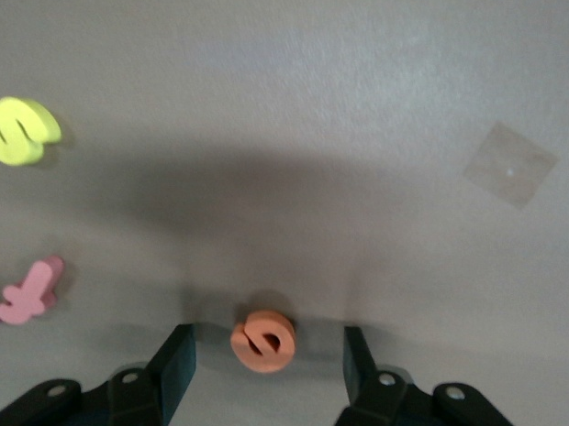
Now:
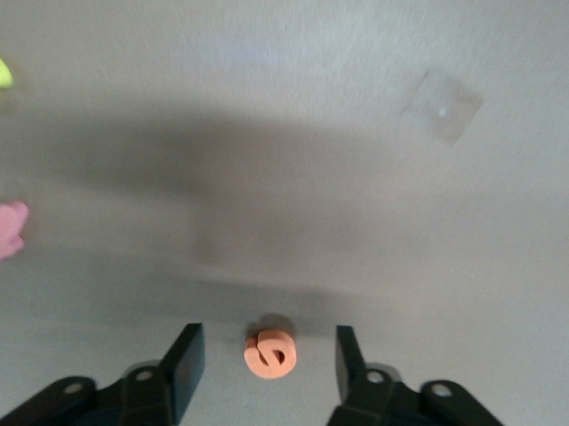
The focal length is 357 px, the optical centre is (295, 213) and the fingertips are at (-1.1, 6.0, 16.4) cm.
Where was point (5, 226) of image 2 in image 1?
[39, 283]
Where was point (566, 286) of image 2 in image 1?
out of view
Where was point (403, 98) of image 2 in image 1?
[465, 157]
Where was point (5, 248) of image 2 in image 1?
[35, 305]
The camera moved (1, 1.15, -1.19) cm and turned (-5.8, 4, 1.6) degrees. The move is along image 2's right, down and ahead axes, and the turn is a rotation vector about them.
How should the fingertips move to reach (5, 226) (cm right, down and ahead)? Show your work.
Same point in image 1: (39, 283)
Lens distortion: small
With the camera's turn undone = (39, 283) rotated by (5.8, -4, -1.6) degrees = (6, 257)
Shift in y = 257 - 226 = 31 px
Pixels from centre = 257 - 213 = 44 px
Depth = (focal length · move down - pixels from centre · move ahead) / shift = (357 · 1.15 - 44 · (-1.19)) / 31 = (410.55 - (-52.36)) / 31 = 462.91 / 31 = 14.9 cm
Right of the camera ≈ -12.3 cm
Down from the camera ≈ 0.6 cm
From the fingertips = (right, down, depth) - fingertips = (-12.3, 0.6, 14.9) - (-1.1, 6.0, 16.4) = (-11.2, -5.4, -1.5) cm
Is that point where the fingertips would close? no
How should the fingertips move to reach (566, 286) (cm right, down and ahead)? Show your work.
Same point in image 1: out of view, so can't triangulate
Estimated depth ≈ 18.6 cm
Right of the camera ≈ 14.4 cm
Down from the camera ≈ 3.9 cm
From the fingertips = (right, down, depth) - fingertips = (14.4, 3.9, 18.6) - (-1.1, 6.0, 16.4) = (15.5, -2.1, 2.2) cm
Is that point where the fingertips would close? no
